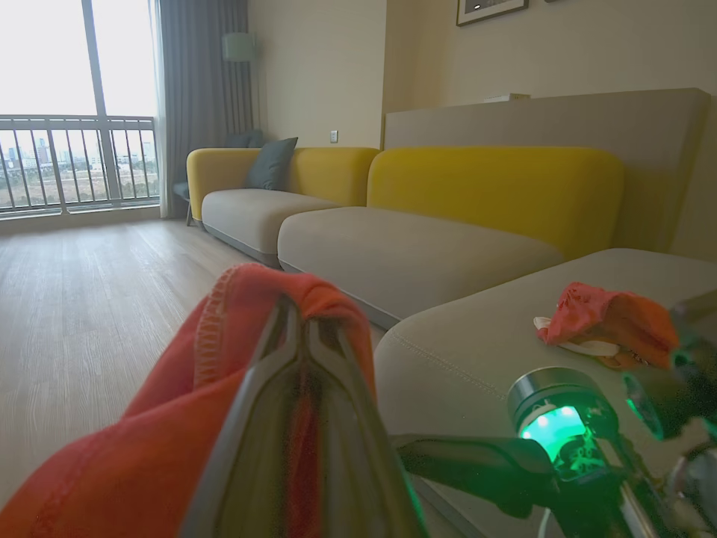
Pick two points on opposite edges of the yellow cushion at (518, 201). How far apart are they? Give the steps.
Real size ≈ 110.5 cm
Endpoints: (367, 198), (619, 204)
Size in pixels = sqrt((619 - 367)^2 + (204 - 198)^2) = 252 px
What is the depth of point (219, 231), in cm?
257.9
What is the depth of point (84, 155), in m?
3.388
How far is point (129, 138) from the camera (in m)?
3.576
